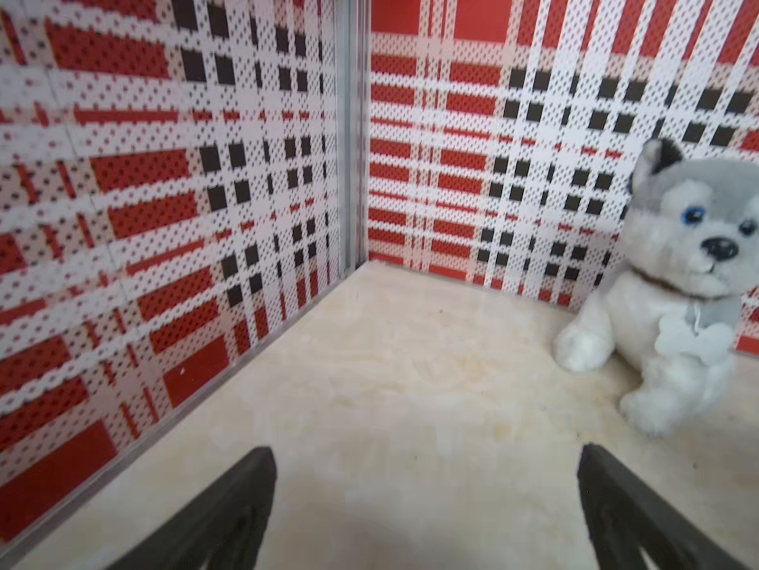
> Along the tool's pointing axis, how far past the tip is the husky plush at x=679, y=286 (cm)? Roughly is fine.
~17 centimeters
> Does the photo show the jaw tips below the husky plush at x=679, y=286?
yes
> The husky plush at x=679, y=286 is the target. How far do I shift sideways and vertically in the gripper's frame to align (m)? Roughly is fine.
right 0.21 meters and down 0.03 meters
